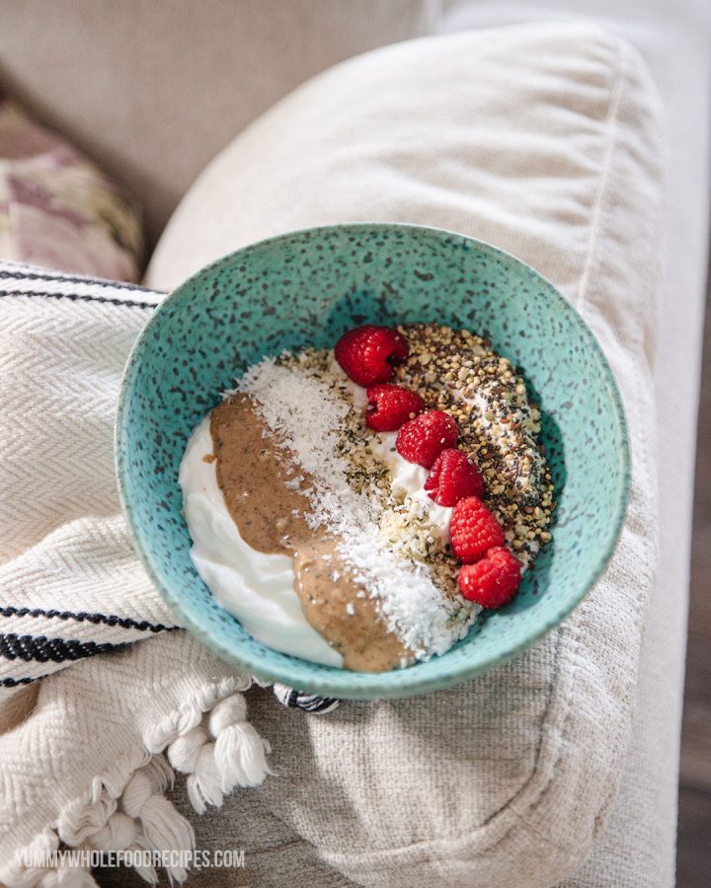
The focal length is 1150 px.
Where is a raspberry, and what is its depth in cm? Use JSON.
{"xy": [370, 353], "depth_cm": 40.2}
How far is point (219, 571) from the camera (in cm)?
37.1
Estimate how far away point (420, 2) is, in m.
0.54
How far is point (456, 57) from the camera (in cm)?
49.9
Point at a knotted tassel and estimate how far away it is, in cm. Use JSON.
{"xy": [237, 745], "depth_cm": 37.0}
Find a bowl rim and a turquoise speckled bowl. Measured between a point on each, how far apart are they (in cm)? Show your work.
Bowl rim: pixel (339, 676), depth ≈ 34.9 cm
Turquoise speckled bowl: pixel (318, 315), depth ≈ 42.5 cm
Gap in the image plane ≈ 11.8 cm
Depth gap = 42.5 − 34.9 = 7.6 cm
Distance = √(gap in the image plane² + depth gap²) = √(11.8² + 7.6²) = 14.0 cm
